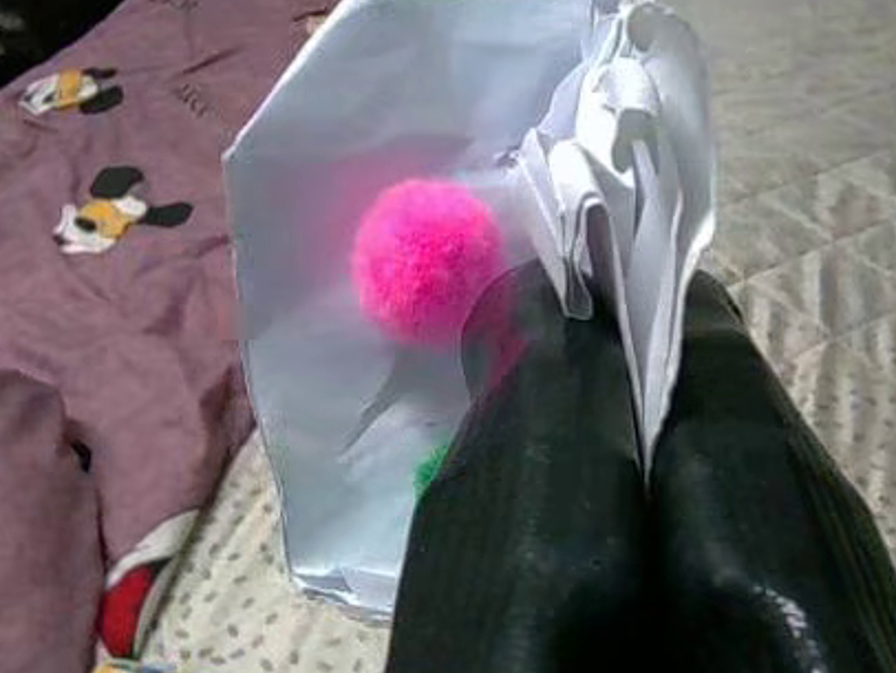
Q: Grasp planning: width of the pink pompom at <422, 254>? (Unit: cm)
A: Roughly 1.8 centimetres.
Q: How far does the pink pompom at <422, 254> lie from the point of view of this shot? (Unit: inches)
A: Roughly 4.3 inches.
